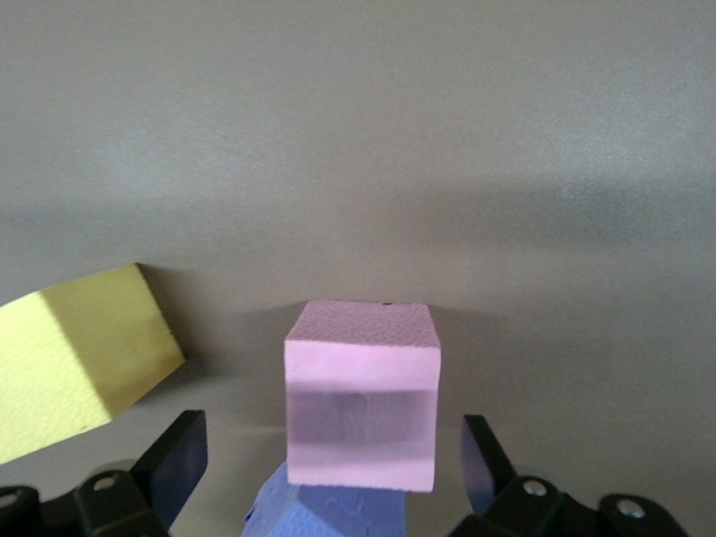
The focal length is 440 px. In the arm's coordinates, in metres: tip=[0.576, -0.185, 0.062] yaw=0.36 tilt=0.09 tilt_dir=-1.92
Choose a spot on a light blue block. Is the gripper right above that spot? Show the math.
Light blue block: at (286, 509)
Where the gripper would land: (336, 427)
Error right in the image ≈ -0.022 m
Error up in the image ≈ -0.039 m
Image right, in the arm's axes = (cos(yaw), sin(yaw)) = (cos(0.36), sin(0.36)) = (0.936, 0.352)
Image up, in the arm's axes = (-sin(yaw), cos(yaw)) = (-0.352, 0.936)
Move = error right * image right + error up * image up = -0.022 * (0.936, 0.352) + (-0.039) * (-0.352, 0.936) = (-0.007, -0.044) m
New position = tip + move = (0.576, -0.185) + (-0.007, -0.044) = (0.569, -0.229) m
Distance to move = sqrt((-0.007)^2 + (-0.044)^2) = 0.045 m
Lined up (within 0.02 m)? 0.045 >= 0.02, so no
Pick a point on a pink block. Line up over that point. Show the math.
Pink block: at (361, 358)
Where the gripper would land: (336, 427)
Error right in the image ≈ 0.011 m
Error up in the image ≈ 0.028 m
Image right, in the arm's axes = (cos(yaw), sin(yaw)) = (cos(0.36), sin(0.36)) = (0.936, 0.352)
Image up, in the arm's axes = (-sin(yaw), cos(yaw)) = (-0.352, 0.936)
Move = error right * image right + error up * image up = 0.011 * (0.936, 0.352) + 0.028 * (-0.352, 0.936) = (0.000, 0.030) m
New position = tip + move = (0.576, -0.185) + (0.000, 0.030) = (0.576, -0.155) m
Distance to move = sqrt(0.000^2 + 0.030^2) = 0.030 m
Lined up before moving (within 0.02 m)? 0.030 >= 0.02, so no
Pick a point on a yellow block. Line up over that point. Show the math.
Yellow block: at (87, 344)
Where the gripper would land: (336, 427)
Error right in the image ≈ -0.104 m
Error up in the image ≈ 0.031 m
Image right, in the arm's axes = (cos(yaw), sin(yaw)) = (cos(0.36), sin(0.36)) = (0.936, 0.352)
Image up, in the arm's axes = (-sin(yaw), cos(yaw)) = (-0.352, 0.936)
Move = error right * image right + error up * image up = -0.104 * (0.936, 0.352) + 0.031 * (-0.352, 0.936) = (-0.108, -0.008) m
New position = tip + move = (0.576, -0.185) + (-0.108, -0.008) = (0.468, -0.193) m
Distance to move = sqrt((-0.108)^2 + (-0.008)^2) = 0.108 m
Lined up before moving (within 0.02 m)? 0.108 >= 0.02, so no
